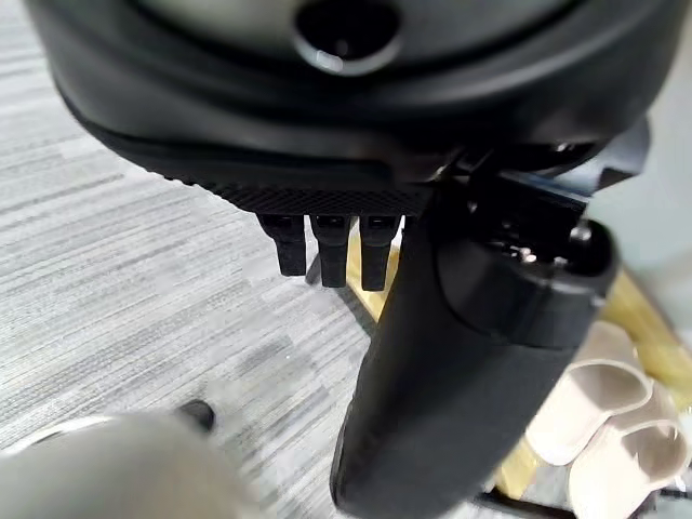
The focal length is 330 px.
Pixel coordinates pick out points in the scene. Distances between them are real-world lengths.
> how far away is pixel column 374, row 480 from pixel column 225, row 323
58.6 centimeters.
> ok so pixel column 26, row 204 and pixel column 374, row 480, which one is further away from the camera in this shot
Pixel column 26, row 204.
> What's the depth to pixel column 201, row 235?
63.3 centimeters.
